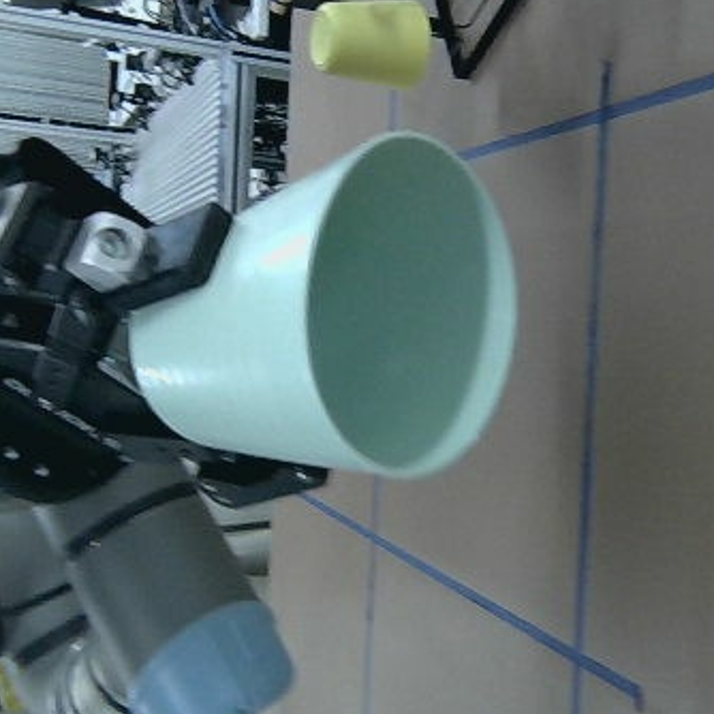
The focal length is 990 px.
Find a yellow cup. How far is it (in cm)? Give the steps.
Pixel: (377, 41)
Edge pixels: (311, 44), (430, 44)
Size in the image = 430 − 311 = 119 px
Actual size ≈ 10.1 cm
Depth = focal length × actual size / size in the image = 990 × 10.1 / 119 = 84.0 cm
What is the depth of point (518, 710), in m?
0.809
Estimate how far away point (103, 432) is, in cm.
32.8
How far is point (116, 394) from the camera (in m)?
0.307
